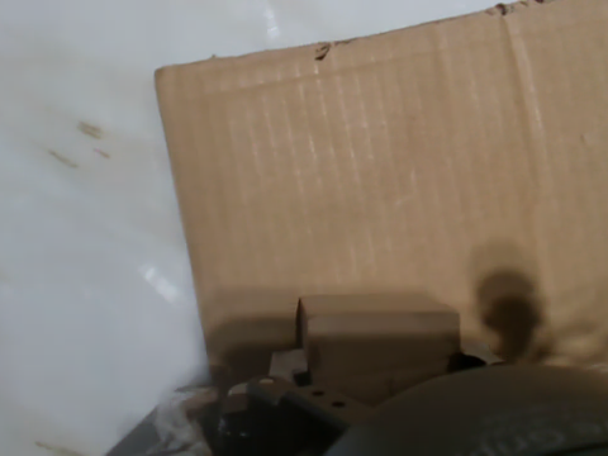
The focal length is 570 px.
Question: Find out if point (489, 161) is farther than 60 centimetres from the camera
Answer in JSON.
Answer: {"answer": false}

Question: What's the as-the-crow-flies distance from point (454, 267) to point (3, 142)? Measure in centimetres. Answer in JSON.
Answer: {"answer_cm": 19.6}

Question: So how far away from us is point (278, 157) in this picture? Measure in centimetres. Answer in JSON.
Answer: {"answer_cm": 23.7}

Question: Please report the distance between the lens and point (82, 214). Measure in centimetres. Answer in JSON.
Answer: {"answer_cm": 23.7}

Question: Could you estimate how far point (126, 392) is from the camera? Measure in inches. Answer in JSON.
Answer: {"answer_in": 9.3}

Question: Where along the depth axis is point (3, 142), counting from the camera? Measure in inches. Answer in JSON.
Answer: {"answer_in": 9.3}

